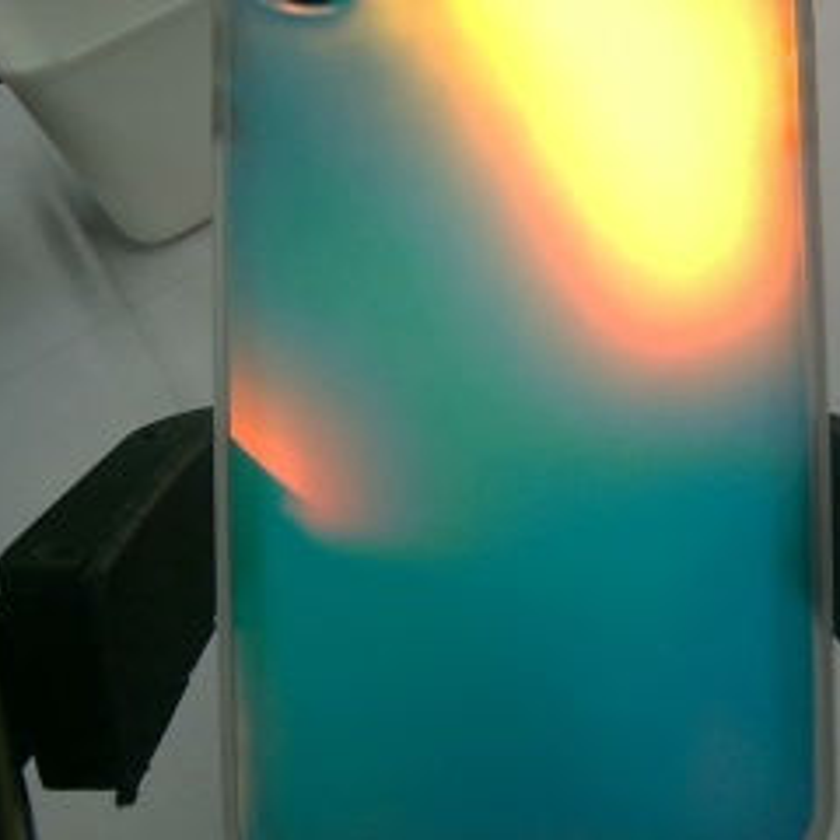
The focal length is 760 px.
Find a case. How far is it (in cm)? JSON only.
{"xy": [530, 435], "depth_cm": 8.0}
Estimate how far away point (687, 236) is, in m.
0.082
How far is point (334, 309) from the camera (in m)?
0.080
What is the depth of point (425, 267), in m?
0.081
